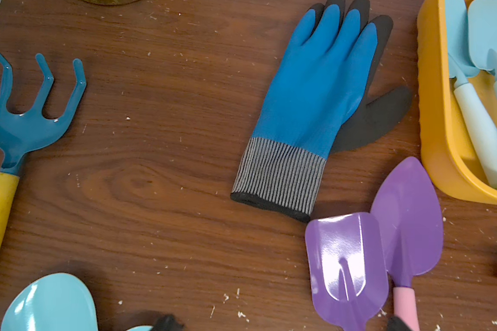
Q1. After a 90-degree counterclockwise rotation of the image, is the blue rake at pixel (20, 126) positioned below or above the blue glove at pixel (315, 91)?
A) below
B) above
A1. A) below

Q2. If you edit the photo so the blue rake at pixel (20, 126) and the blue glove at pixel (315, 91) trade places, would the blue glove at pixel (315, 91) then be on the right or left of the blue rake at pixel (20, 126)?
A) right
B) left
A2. B) left

